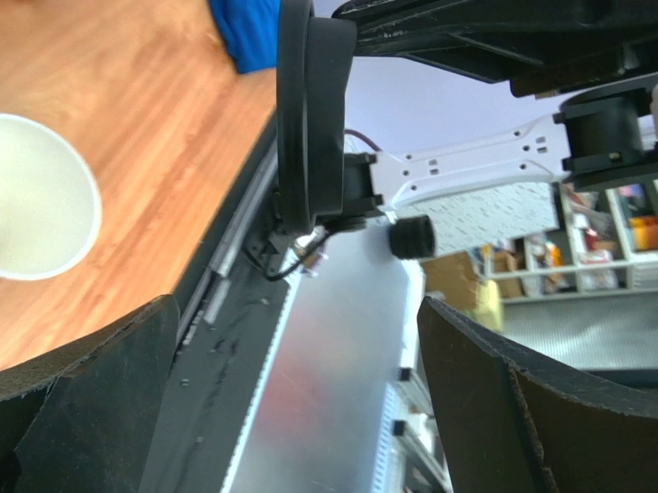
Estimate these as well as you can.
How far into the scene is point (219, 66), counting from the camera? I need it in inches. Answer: The camera is 21.1 inches from point (219, 66).
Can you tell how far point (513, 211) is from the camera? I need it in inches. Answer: Depth: 99.3 inches.
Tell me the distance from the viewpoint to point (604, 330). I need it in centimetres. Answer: Looks like 398.0 centimetres.
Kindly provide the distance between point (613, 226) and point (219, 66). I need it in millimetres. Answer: The distance is about 4430 millimetres.
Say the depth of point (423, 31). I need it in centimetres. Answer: It's about 15.2 centimetres away.
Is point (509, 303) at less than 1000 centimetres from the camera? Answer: Yes
